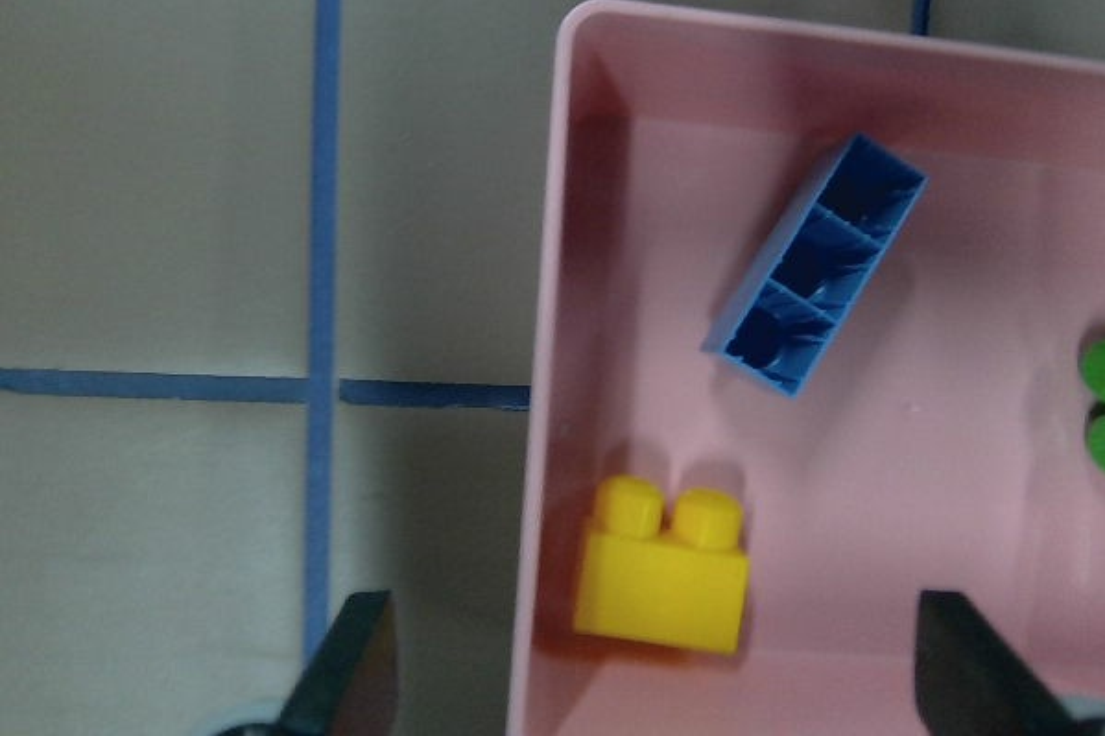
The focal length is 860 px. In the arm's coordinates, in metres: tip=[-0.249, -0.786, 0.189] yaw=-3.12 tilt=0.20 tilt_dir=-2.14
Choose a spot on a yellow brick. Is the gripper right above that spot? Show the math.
Yellow brick: at (665, 569)
Going straight down, the gripper lands at: (576, 463)
Gap right in the image ~ 0.030 m
Gap up in the image ~ -0.037 m
Image right, in the arm's axes = (cos(yaw), sin(yaw)) = (cos(-3.12), sin(-3.12)) = (-1.000, -0.022)
Image up, in the arm's axes = (-sin(yaw), cos(yaw)) = (0.022, -1.000)
Move = gap right * image right + gap up * image up = 0.030 * (-1.000, -0.022) + (-0.037) * (0.022, -1.000) = (-0.031, 0.036) m
Goal = tip + move = (-0.249, -0.786) + (-0.031, 0.036) = (-0.280, -0.750) m
Distance to move = sqrt((-0.031)**2 + 0.036**2) = 0.048 m
Lined up (within 0.02 m)? 0.048 >= 0.02, so no
